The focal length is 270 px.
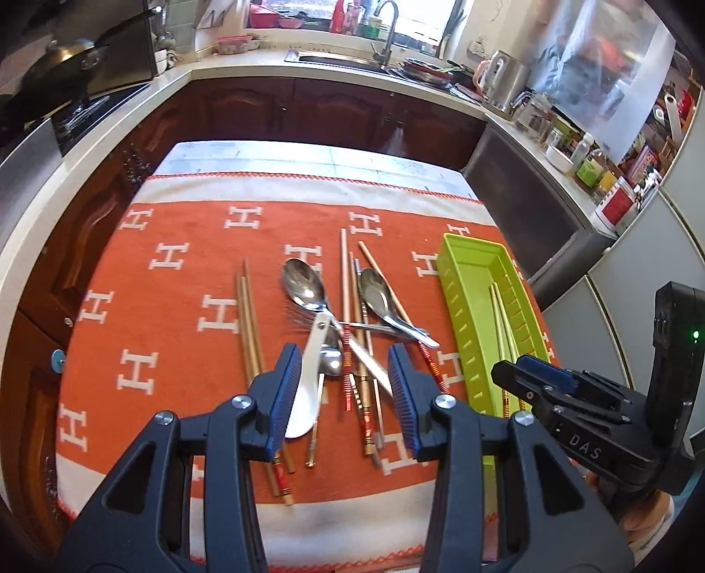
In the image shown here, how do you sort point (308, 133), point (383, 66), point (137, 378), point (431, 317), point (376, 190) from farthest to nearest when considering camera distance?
1. point (383, 66)
2. point (308, 133)
3. point (376, 190)
4. point (431, 317)
5. point (137, 378)

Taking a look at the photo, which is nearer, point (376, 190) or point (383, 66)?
point (376, 190)

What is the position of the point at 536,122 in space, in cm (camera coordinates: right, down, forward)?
(81.4, -65.9, 79.4)

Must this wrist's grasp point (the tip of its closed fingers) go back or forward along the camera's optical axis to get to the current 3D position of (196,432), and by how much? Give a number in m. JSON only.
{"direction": "back", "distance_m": 0.066}

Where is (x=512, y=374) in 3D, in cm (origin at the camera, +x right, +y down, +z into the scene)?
(11.5, 6.7, 15.3)

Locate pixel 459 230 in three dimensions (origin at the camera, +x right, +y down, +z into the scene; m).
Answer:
(0.200, -0.082, 0.437)

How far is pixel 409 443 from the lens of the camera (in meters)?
0.07

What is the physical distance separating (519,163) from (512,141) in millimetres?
82

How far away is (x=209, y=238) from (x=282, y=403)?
29.5 cm

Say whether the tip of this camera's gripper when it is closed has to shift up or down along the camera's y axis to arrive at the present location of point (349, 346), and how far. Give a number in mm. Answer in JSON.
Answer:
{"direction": "down", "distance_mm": 31}

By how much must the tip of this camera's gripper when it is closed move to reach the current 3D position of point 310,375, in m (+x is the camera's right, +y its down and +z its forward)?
(-0.031, 0.055, 0.107)

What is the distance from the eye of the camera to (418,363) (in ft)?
0.91

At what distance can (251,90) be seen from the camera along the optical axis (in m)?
0.68

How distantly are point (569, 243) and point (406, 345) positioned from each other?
0.64m

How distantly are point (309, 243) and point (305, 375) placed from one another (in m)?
0.17

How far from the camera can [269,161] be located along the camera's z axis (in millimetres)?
448

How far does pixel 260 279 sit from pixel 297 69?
738 mm

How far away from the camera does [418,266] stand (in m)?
0.36

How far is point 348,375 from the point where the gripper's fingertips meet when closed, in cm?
12.4

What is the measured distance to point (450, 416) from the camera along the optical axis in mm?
69

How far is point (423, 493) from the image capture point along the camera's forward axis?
0.624ft

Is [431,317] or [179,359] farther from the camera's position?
[431,317]

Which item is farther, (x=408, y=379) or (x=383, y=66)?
(x=383, y=66)

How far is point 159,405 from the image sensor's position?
19.1 cm

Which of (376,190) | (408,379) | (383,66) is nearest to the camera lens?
(408,379)

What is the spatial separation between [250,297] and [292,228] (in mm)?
119

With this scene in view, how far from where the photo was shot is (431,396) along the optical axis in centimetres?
8.1
